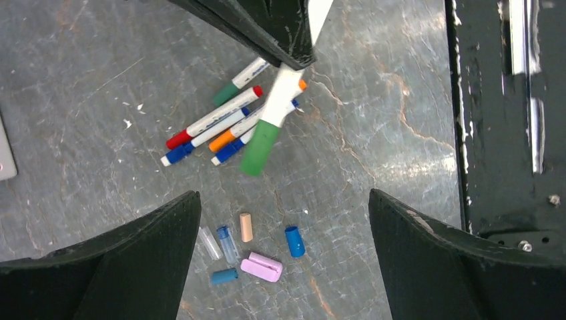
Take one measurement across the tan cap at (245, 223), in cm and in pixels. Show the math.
Real span ≈ 3.2 cm
Edges: (245, 213), (247, 241)
Span in the image = √((247 − 245)² + (241 − 213)²) = 28 px
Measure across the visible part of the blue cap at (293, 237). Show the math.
Real span ≈ 3.5 cm
Edges: (290, 226), (299, 257)
Span in the image = √((299 − 290)² + (257 − 226)²) = 32 px
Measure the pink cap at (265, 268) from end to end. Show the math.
Real span ≈ 4.4 cm
Edges: (243, 260), (280, 274)
Span in the image = √((280 − 243)² + (274 − 260)²) = 40 px
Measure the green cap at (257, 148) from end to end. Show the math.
Real span ≈ 3.0 cm
Edges: (246, 173), (270, 123)
Span in the image = √((270 − 246)² + (173 − 123)²) = 55 px
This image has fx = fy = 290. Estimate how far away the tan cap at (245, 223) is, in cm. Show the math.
Depth = focal length × real span / span in the image = 290 × 3.2 / 28 = 33.1 cm
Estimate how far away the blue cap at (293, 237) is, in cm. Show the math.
Depth = focal length × real span / span in the image = 290 × 3.5 / 32 = 31.7 cm
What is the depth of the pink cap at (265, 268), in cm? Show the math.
Depth = focal length × real span / span in the image = 290 × 4.4 / 40 = 31.9 cm
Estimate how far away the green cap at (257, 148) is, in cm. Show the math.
Depth = focal length × real span / span in the image = 290 × 3.0 / 55 = 15.8 cm
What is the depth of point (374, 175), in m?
0.30
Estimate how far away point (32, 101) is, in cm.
34.2
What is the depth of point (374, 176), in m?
0.30
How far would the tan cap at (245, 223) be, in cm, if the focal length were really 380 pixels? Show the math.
Depth = focal length × real span / span in the image = 380 × 3.2 / 28 = 43.4 cm
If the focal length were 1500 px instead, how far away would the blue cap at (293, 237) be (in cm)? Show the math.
Depth = focal length × real span / span in the image = 1500 × 3.5 / 32 = 164.1 cm
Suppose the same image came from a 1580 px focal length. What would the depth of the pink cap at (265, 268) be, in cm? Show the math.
Depth = focal length × real span / span in the image = 1580 × 4.4 / 40 = 173.8 cm
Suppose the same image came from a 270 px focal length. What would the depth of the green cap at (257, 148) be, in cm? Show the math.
Depth = focal length × real span / span in the image = 270 × 3.0 / 55 = 14.7 cm
